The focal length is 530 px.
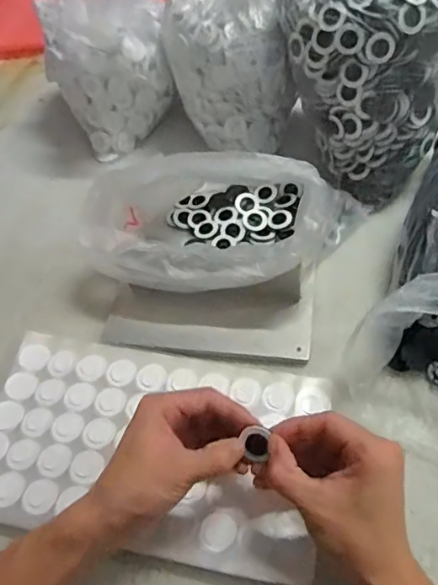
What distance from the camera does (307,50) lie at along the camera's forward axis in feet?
1.689

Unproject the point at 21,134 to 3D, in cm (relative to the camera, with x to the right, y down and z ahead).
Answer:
(-26.9, -21.5, 72.9)

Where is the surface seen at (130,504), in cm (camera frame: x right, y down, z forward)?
(-5.7, 13.6, 34.2)

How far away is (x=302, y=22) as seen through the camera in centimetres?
51.1

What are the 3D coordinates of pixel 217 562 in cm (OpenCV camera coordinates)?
(-0.1, 19.3, 37.9)

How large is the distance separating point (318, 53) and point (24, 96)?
1.585 feet

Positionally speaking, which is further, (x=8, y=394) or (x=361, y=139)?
(x=361, y=139)

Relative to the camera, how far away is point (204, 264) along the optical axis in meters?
0.489

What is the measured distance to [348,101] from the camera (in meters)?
0.530

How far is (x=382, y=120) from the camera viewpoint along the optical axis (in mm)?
532

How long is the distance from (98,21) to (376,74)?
0.301 meters

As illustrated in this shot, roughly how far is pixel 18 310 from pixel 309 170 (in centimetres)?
32.7

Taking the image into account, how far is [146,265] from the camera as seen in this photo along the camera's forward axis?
0.489 metres

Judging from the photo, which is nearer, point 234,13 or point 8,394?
point 8,394

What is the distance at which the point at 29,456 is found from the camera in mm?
439

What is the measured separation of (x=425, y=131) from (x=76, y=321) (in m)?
0.413

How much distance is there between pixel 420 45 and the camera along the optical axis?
49.3 centimetres

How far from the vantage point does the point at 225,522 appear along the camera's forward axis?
39.3 cm

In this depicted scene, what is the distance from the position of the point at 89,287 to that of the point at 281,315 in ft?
0.669

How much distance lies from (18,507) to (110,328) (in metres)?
0.176

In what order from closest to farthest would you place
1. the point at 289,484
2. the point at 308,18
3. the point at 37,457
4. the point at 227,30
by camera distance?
the point at 289,484 < the point at 37,457 < the point at 308,18 < the point at 227,30

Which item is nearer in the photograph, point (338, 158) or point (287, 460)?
point (287, 460)

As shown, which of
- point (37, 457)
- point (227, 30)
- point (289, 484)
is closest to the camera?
point (289, 484)
